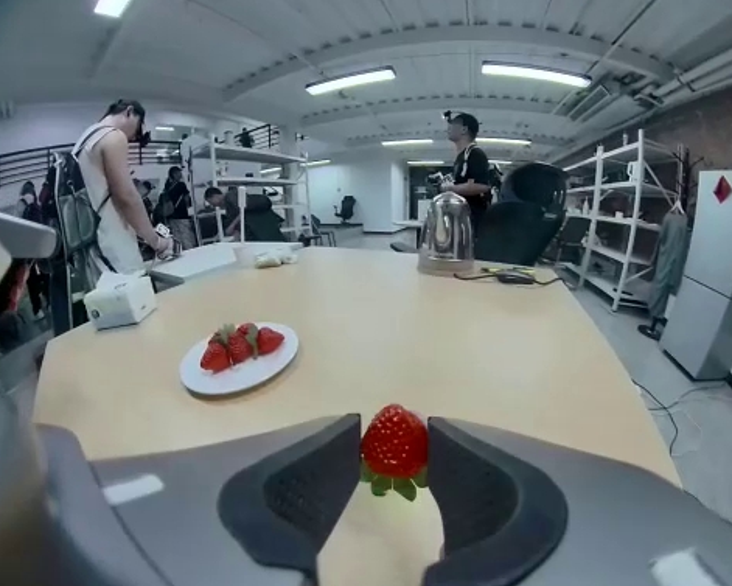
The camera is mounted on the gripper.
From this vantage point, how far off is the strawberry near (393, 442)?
I'd estimate 3.7 inches.
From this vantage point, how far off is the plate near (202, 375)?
I'd estimate 9.4 inches.
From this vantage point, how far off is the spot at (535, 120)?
I'd estimate 119.8 inches.
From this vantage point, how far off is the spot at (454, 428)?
I'd estimate 3.2 inches.
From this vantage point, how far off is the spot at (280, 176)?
I'd estimate 166.0 inches.
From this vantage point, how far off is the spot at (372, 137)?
I'd estimate 189.8 inches.
